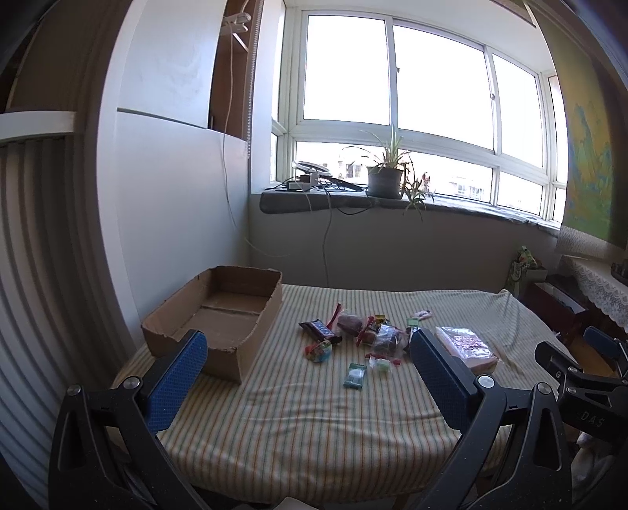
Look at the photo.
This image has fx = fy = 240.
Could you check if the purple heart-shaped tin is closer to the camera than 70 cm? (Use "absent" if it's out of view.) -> absent
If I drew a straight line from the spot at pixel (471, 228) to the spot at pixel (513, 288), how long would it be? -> 37.7 cm.
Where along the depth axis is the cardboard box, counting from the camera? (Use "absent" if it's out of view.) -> 41.3 cm.
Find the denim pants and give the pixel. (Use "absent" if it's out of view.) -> absent
